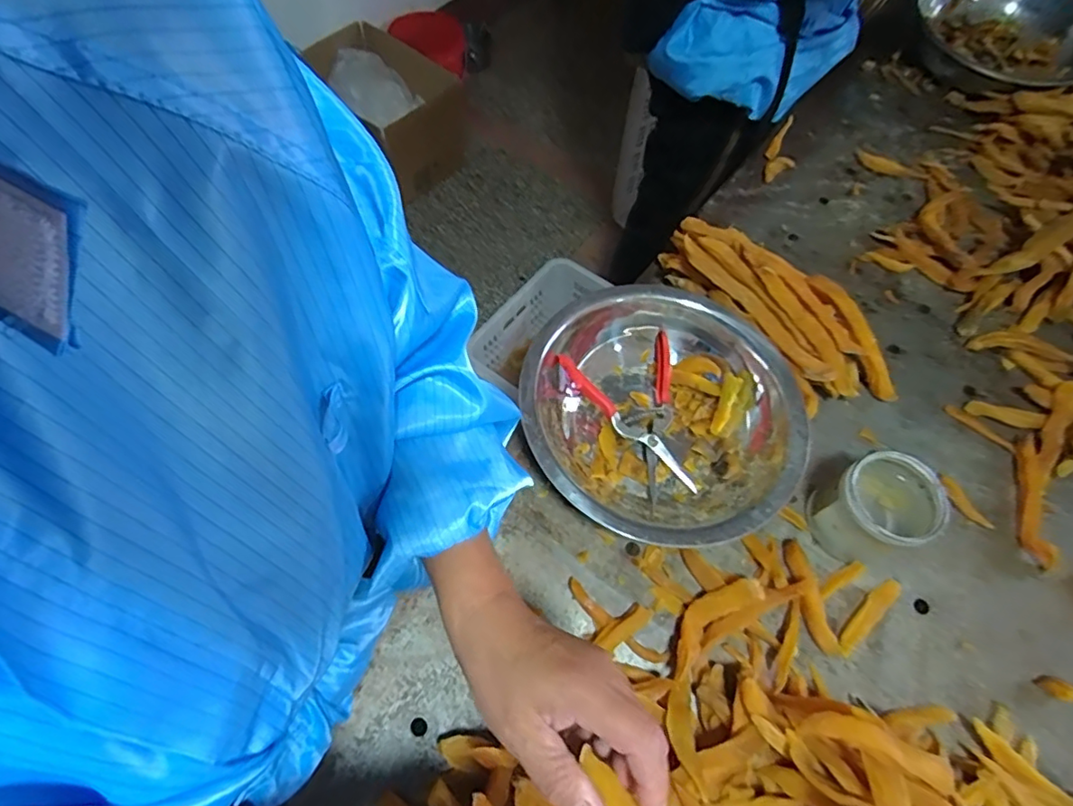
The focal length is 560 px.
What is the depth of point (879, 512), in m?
0.487
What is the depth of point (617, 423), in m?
0.578
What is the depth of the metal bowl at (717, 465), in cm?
56.8
